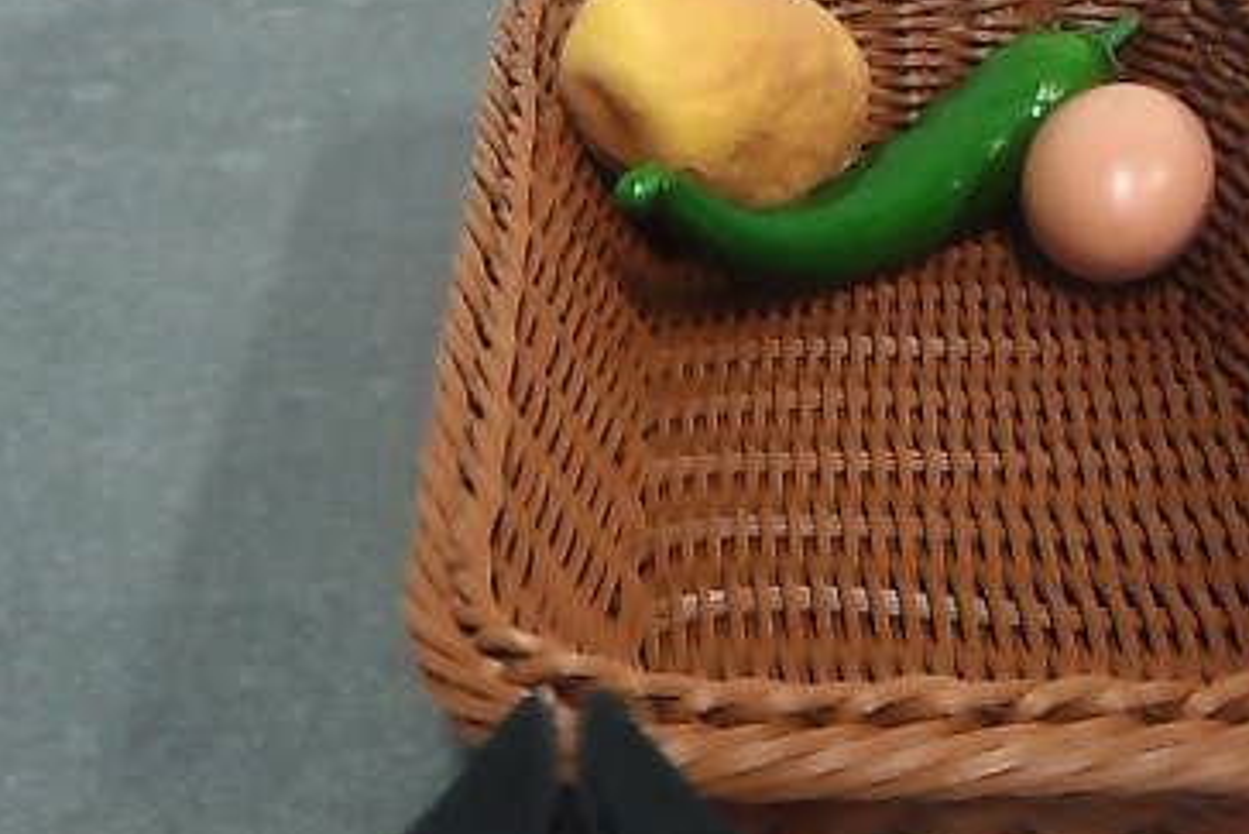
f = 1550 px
between the orange-brown oval fruit and the wicker basket which is further from camera

orange-brown oval fruit

Measure the width of the small pinkish egg-like ball from the image. I need it in inches. Leave out the unit.

1.8

